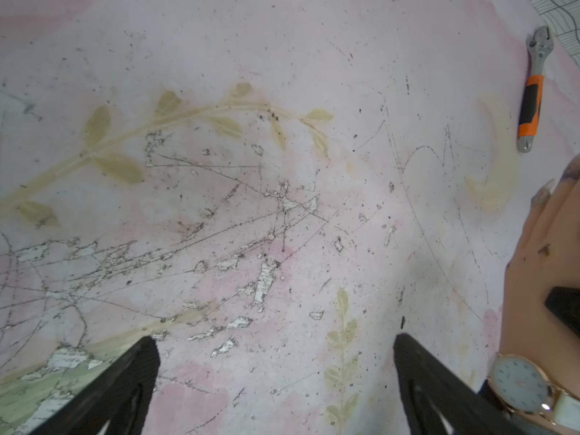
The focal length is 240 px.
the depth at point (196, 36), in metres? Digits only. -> 0.173
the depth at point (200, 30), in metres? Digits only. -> 0.174
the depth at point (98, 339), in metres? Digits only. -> 0.147
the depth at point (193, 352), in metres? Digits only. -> 0.174
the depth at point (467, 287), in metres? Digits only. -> 0.329
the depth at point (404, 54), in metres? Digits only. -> 0.274
